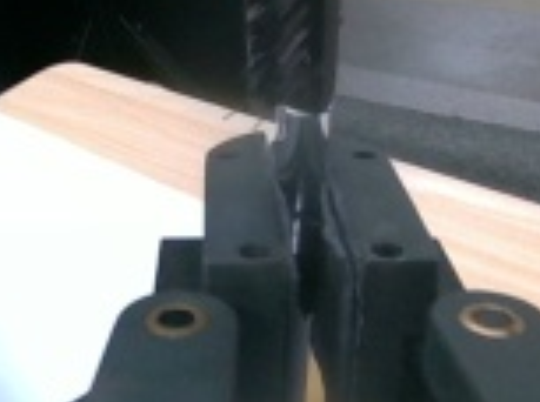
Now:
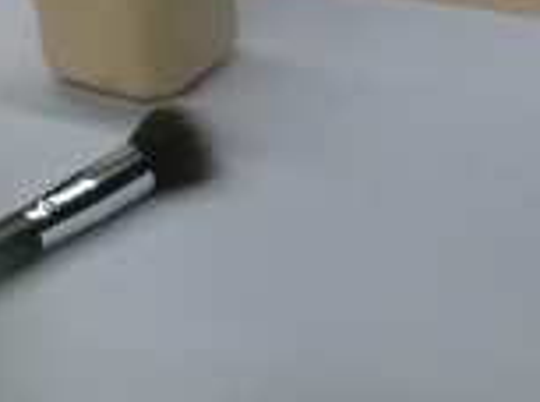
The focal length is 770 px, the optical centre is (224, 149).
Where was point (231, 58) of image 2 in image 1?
out of view
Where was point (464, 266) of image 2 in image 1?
out of view
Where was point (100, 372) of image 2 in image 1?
out of view
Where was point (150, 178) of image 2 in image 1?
out of view
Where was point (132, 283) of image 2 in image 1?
out of view
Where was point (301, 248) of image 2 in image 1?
out of view
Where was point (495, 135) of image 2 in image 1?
out of view
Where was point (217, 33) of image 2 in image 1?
out of view
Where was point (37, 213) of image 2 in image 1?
out of view
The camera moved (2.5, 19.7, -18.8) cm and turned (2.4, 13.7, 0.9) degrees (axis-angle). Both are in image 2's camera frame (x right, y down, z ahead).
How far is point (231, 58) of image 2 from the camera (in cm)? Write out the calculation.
Same point in image 1: out of view, so can't triangulate
Depth ≈ 39.6 cm
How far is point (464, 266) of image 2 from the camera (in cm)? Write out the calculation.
Same point in image 1: out of view, so can't triangulate
Depth ≈ 25.7 cm
